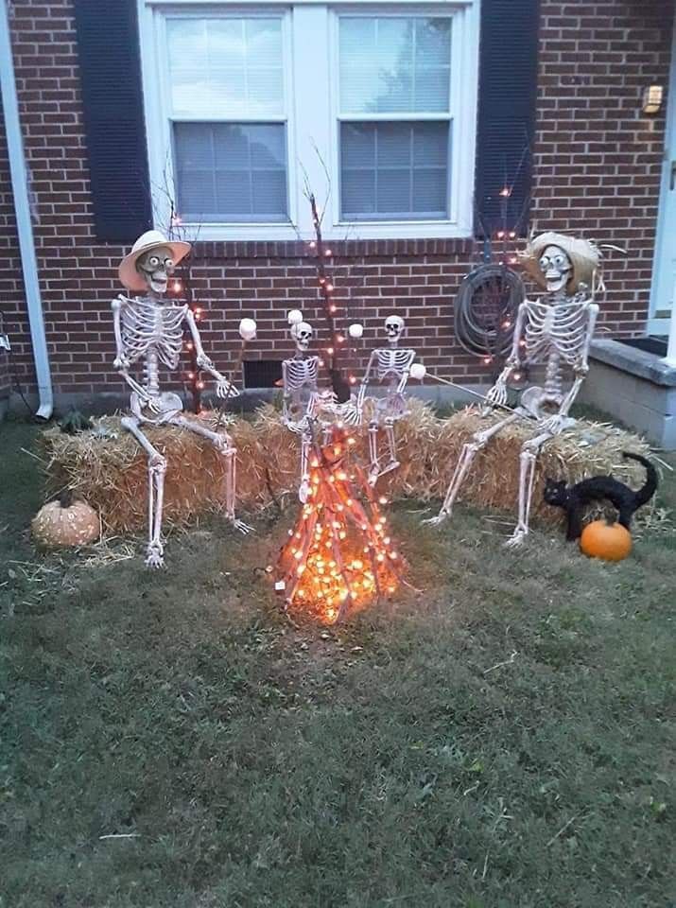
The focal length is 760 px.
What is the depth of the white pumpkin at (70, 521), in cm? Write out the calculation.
Endpoints: (31, 523), (100, 523)
True size ≈ 32.1 cm
Apparent size = 100 - 31 = 69 px
Distance = focal length · true size / apparent size = 760 · 32.1 / 69 = 353.6 cm
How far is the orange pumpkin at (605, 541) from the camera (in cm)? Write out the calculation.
Endpoints: (579, 541), (632, 541)
True size ≈ 22.9 cm
Apparent size = 632 - 579 = 53 px
Distance = focal length · true size / apparent size = 760 · 22.9 / 53 = 328.4 cm
